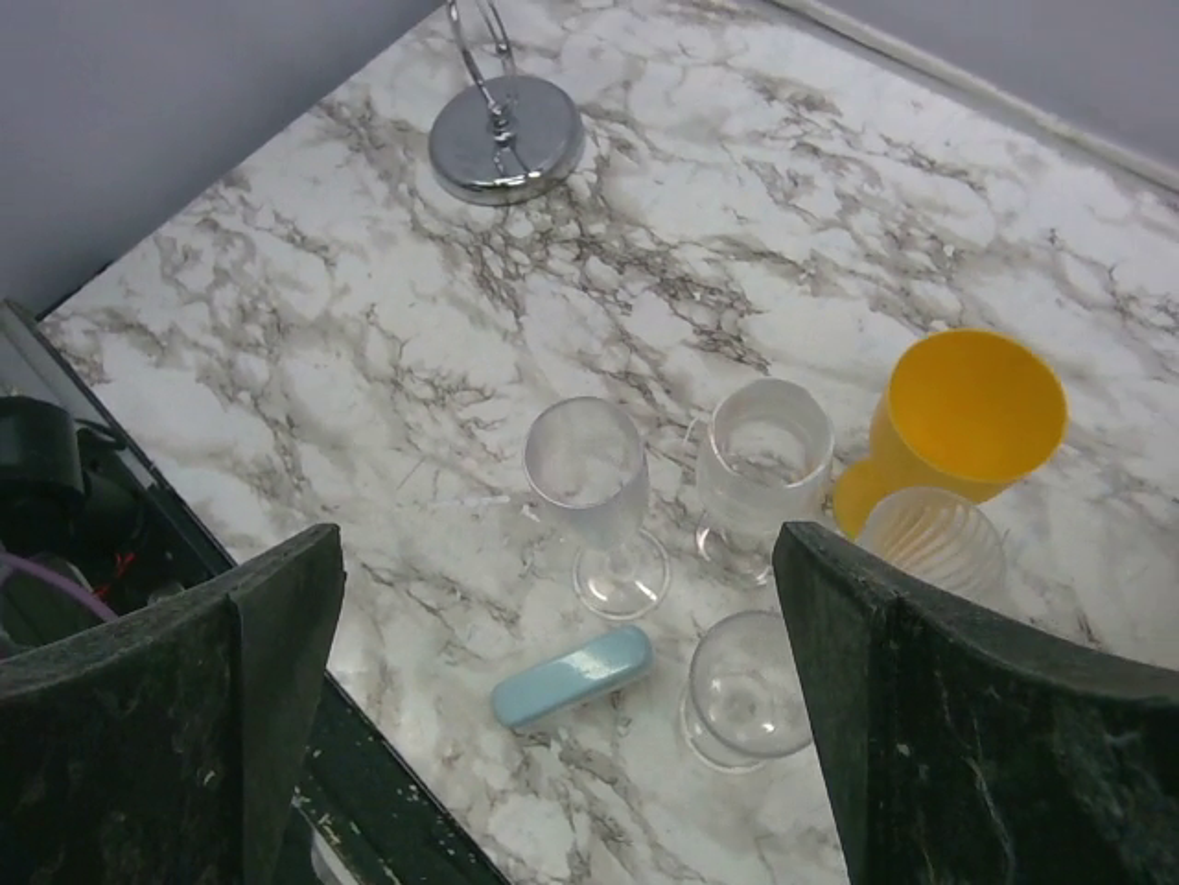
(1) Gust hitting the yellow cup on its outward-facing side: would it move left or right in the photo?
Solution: Left
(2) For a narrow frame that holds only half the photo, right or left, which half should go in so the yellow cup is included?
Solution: Right
